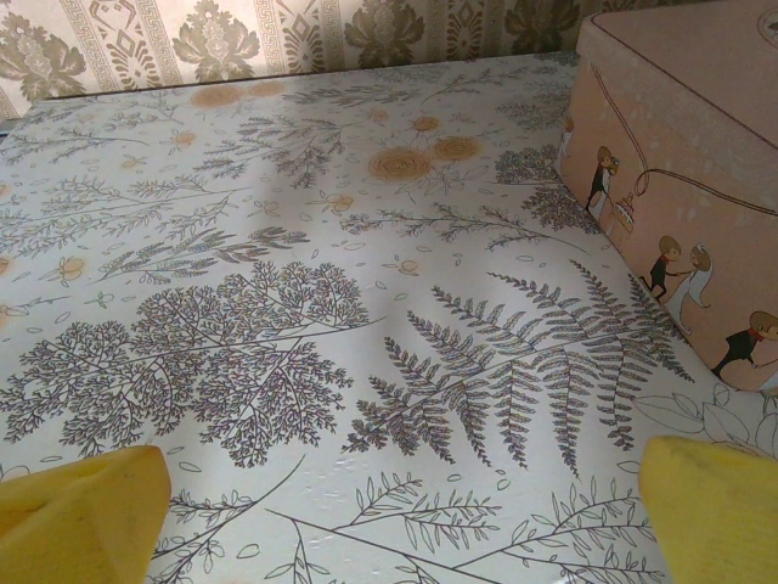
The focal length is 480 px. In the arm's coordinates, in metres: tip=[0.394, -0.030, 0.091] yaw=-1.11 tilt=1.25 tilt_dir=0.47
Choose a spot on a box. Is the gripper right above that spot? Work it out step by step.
Box: at (669, 152)
Where the gripper would land: (409, 576)
Gap right in the image ≈ 0.112 m
Gap up in the image ≈ 0.136 m
Image right, in the arm's axes = (cos(yaw), sin(yaw)) = (cos(-1.11), sin(-1.11)) = (0.445, -0.896)
Image up, in the arm's axes = (-sin(yaw), cos(yaw)) = (0.896, 0.445)
Move = gap right × image right + gap up × image up = 0.112 × (0.445, -0.896) + 0.136 × (0.896, 0.445) = (0.172, -0.040) m
New position = tip + move = (0.394, -0.030) + (0.172, -0.040) = (0.566, -0.070) m
Distance to move = √(0.172² + (-0.040)²) = 0.177 m
Lined up (within 0.02 m)? 0.177 ≥ 0.02, so no
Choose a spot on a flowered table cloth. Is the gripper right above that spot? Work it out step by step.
Flowered table cloth: at (336, 288)
Where the gripper would land: (409, 576)
Gap right in the image ≈ -0.033 m
Gap up in the image ≈ 0.123 m
Image right, in the arm's axes = (cos(yaw), sin(yaw)) = (cos(-1.11), sin(-1.11)) = (0.445, -0.896)
Image up, in the arm's axes = (-sin(yaw), cos(yaw)) = (0.896, 0.445)
Move = gap right × image right + gap up × image up = -0.033 × (0.445, -0.896) + 0.123 × (0.896, 0.445) = (0.096, 0.084) m
New position = tip + move = (0.394, -0.030) + (0.096, 0.084) = (0.490, 0.054) m
Distance to move = √(0.096² + 0.084²) = 0.128 m
Lined up (within 0.02 m)? 0.128 ≥ 0.02, so no
